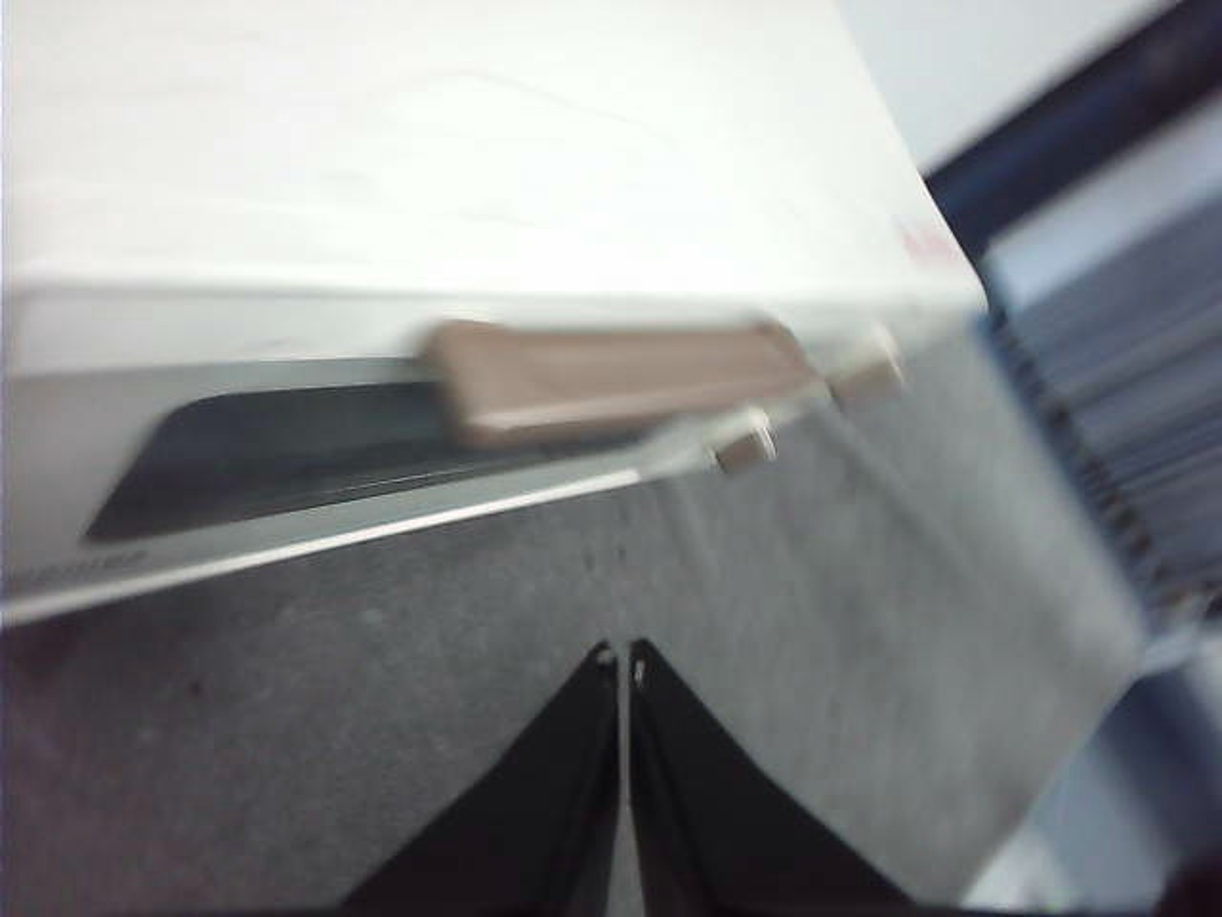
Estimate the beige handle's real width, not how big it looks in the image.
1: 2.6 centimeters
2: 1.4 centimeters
1
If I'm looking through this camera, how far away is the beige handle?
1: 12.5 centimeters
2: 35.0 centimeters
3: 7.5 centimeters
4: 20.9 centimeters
4
